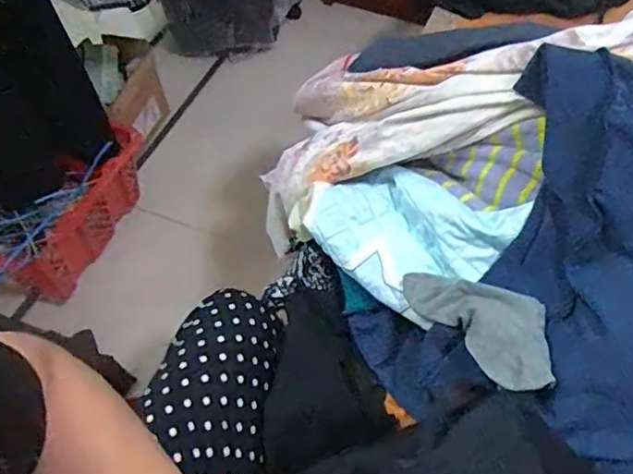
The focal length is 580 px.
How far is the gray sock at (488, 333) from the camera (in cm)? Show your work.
Edges: (413, 273), (545, 389)
Real span ≈ 19.3 cm
Span in pixels = √((545 - 413)² + (389 - 273)²) = 176 px
Depth = focal length · real span / span in pixels = 580 · 19.3 / 176 = 63.6 cm
